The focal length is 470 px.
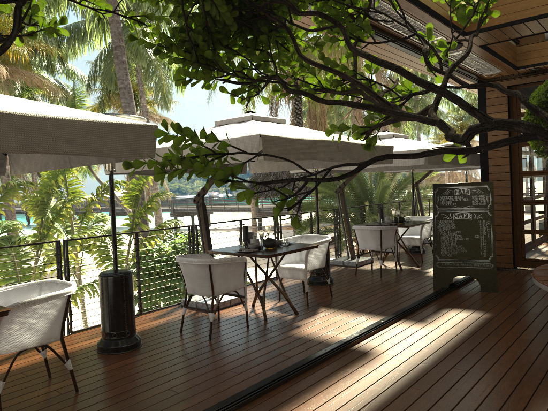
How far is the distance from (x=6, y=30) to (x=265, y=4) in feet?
63.3

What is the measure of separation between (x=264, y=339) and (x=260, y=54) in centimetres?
382

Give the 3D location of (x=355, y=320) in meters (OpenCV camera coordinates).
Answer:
(0.86, 1.31, 5.01)

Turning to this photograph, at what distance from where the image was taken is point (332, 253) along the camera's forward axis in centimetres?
2373

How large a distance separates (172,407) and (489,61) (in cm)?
566

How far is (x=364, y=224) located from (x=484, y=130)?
7.50 metres

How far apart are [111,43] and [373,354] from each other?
2407 centimetres

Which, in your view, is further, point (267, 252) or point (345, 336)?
point (267, 252)

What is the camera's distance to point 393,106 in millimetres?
854

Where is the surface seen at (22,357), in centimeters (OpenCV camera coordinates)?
(-228, 146, 430)

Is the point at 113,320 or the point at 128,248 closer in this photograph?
the point at 113,320

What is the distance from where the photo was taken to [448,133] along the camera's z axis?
0.69 m

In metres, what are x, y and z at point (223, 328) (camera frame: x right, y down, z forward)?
(-0.52, 1.37, 4.91)

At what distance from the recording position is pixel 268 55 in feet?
3.52

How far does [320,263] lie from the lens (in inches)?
232

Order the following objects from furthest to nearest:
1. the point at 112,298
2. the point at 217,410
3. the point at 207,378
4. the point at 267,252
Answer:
the point at 267,252 → the point at 112,298 → the point at 207,378 → the point at 217,410

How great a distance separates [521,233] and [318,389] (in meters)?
5.39

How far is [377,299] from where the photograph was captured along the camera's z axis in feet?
19.3

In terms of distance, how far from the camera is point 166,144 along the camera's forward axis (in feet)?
15.7

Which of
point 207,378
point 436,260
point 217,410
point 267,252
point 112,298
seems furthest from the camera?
point 436,260

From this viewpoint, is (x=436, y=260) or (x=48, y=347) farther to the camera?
(x=436, y=260)

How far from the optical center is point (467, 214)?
6309 millimetres

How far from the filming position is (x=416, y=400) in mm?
3133
